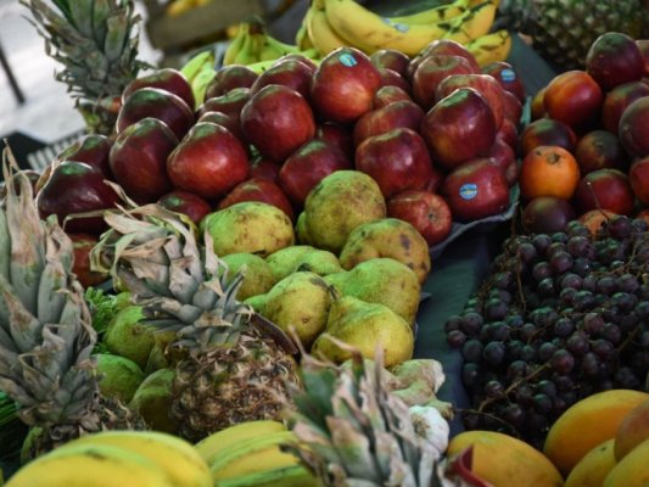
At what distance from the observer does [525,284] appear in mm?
2061

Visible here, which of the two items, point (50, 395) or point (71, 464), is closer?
point (71, 464)

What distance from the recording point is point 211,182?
2.42m

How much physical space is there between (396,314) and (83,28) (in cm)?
233

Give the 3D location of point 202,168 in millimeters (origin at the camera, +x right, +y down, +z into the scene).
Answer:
(-381, -234, 2395)

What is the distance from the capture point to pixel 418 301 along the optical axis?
2.00 m

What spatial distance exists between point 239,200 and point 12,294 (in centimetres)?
127

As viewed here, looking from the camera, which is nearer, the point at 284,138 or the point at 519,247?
the point at 519,247

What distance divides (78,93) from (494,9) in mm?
2086

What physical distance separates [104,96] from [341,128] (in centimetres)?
142

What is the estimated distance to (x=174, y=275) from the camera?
4.55ft

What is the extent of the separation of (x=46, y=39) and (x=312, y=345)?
232cm

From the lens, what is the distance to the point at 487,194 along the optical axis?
94.5 inches

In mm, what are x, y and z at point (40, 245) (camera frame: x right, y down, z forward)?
(-439, 3, 1186)

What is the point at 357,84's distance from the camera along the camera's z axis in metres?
2.57

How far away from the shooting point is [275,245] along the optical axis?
222 cm

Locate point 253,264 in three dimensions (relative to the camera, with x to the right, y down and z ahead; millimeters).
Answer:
(-187, 57, 2034)

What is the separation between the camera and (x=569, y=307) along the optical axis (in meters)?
1.81

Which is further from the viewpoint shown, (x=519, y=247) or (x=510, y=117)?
(x=510, y=117)

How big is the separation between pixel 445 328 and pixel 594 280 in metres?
0.39

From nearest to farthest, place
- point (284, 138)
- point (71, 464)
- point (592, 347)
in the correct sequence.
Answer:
point (71, 464) → point (592, 347) → point (284, 138)

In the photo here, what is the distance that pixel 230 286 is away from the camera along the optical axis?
58.4 inches

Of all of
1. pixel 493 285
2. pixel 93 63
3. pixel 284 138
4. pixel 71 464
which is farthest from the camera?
pixel 93 63
